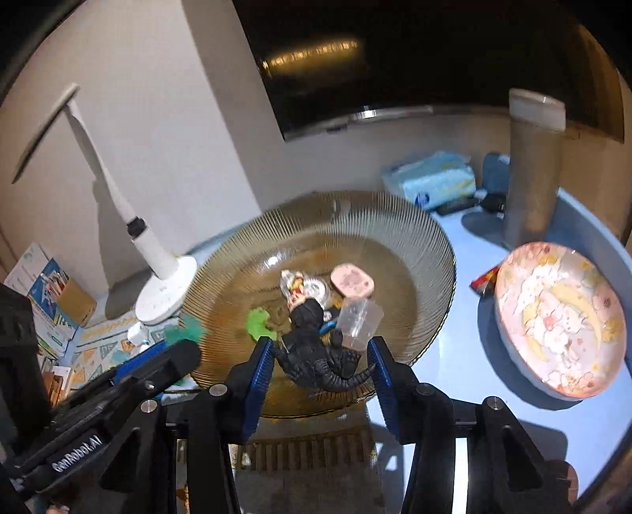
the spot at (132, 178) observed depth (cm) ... 32.5
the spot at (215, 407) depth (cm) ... 6.6
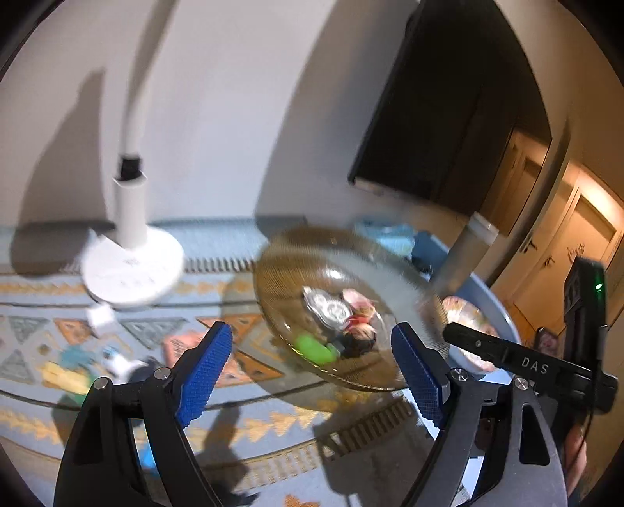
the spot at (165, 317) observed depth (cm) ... 23.7
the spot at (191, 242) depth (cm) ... 34.9
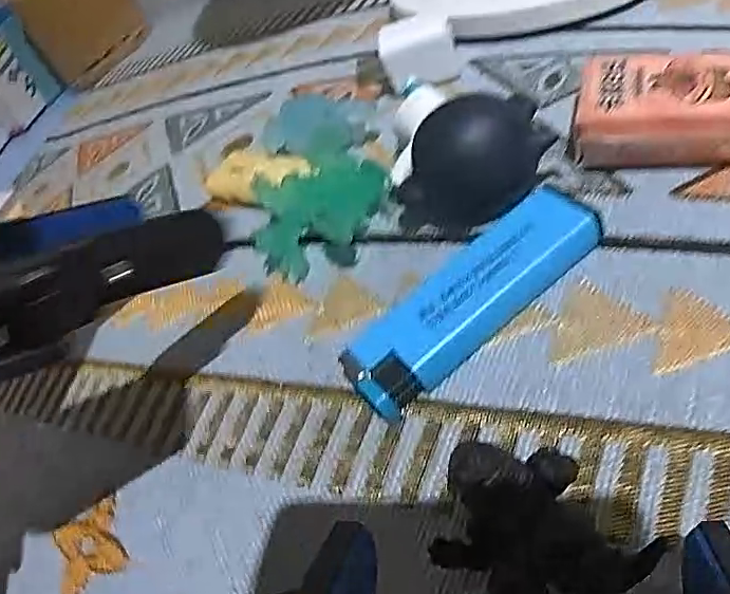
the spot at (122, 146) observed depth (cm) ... 38.3
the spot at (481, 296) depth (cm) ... 16.8
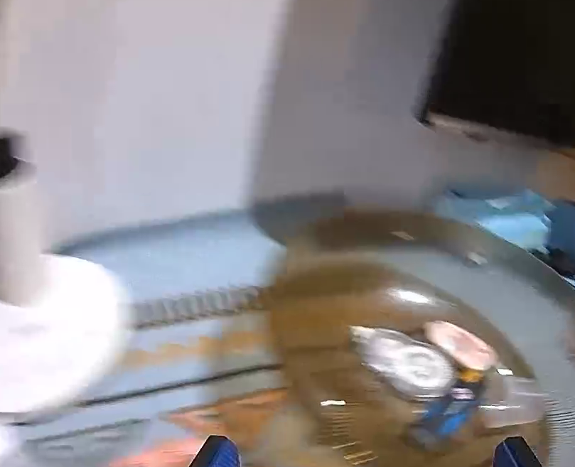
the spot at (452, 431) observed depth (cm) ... 25.8
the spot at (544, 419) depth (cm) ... 27.1
